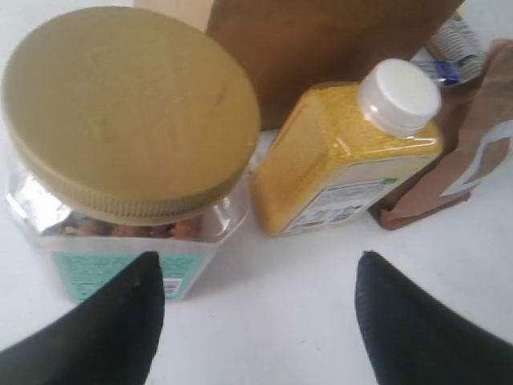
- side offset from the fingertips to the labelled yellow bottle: 5.0 centimeters right
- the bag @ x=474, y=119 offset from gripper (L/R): 13.8 centimeters right
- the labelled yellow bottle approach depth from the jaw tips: 10.3 centimeters
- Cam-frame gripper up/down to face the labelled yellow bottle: up
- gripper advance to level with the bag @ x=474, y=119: 14.9 centimeters
